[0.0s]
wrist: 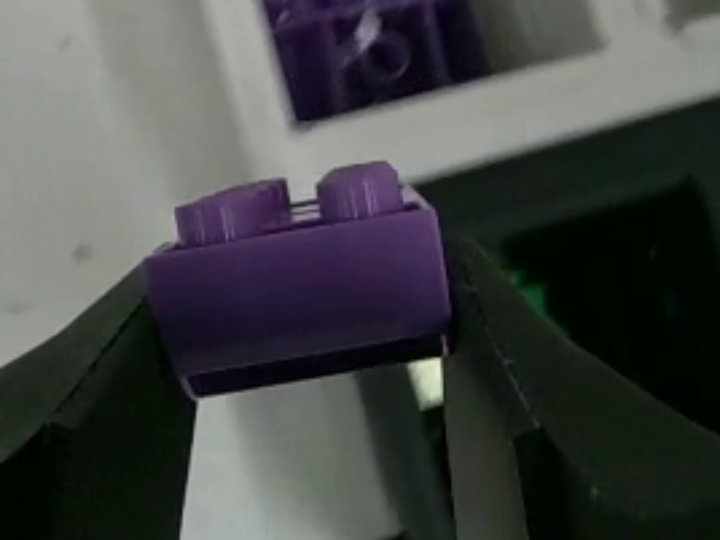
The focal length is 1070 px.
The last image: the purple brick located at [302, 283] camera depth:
11.7 centimetres
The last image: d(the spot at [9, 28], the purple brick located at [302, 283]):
26.7 centimetres
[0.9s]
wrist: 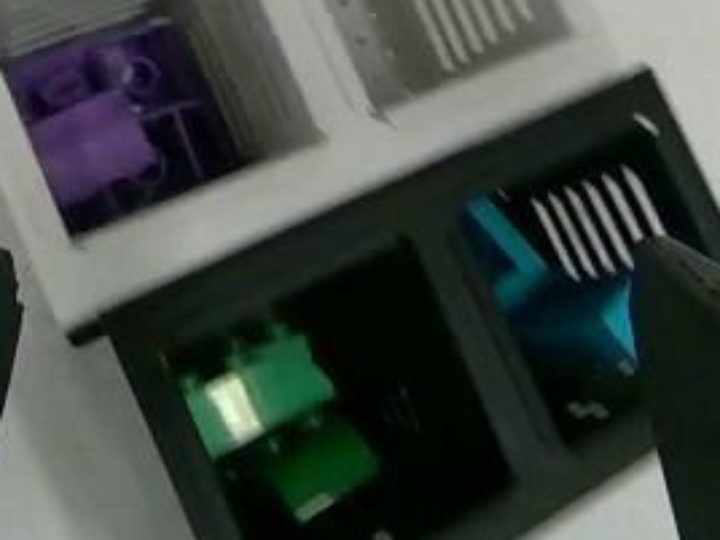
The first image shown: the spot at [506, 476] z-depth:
8.2 centimetres
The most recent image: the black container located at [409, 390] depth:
33.5 centimetres
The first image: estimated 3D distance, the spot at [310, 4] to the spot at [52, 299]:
12.7 centimetres
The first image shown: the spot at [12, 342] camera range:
34.3 centimetres
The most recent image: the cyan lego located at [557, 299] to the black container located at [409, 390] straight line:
8.1 centimetres
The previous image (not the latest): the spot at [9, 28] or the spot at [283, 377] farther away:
the spot at [9, 28]
